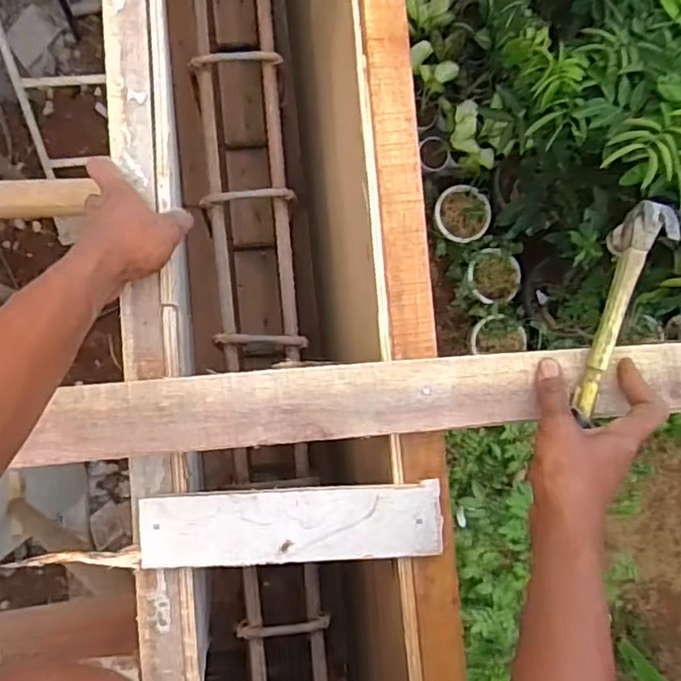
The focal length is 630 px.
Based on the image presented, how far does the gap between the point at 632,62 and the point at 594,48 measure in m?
0.12

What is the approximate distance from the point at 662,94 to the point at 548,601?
1.71m

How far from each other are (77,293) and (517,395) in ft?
1.14

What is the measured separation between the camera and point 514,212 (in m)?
2.57

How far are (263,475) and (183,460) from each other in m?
0.29

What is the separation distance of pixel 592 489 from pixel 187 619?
1.174ft

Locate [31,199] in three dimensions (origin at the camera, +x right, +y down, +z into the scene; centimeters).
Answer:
(-50.9, -23.3, 103.1)

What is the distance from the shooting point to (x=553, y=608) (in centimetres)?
39.8

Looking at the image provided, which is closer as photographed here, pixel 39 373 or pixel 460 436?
pixel 39 373

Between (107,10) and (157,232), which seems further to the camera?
(107,10)

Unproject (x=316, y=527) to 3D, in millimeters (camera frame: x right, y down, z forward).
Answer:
(-21, 159, 538)

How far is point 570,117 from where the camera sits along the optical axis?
184.4 centimetres

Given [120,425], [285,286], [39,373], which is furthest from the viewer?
[285,286]

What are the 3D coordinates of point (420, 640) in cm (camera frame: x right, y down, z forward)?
(6.8, 25.6, 54.3)

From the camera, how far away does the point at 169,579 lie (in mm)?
551

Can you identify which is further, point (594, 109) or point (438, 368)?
point (594, 109)

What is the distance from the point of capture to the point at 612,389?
0.53 meters

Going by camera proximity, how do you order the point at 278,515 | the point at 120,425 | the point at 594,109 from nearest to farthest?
the point at 120,425, the point at 278,515, the point at 594,109

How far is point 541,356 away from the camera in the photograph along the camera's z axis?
52.7cm

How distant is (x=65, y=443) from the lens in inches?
18.71

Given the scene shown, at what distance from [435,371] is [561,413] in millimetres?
102

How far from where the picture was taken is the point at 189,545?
0.54 m

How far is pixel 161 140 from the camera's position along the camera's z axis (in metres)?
0.57
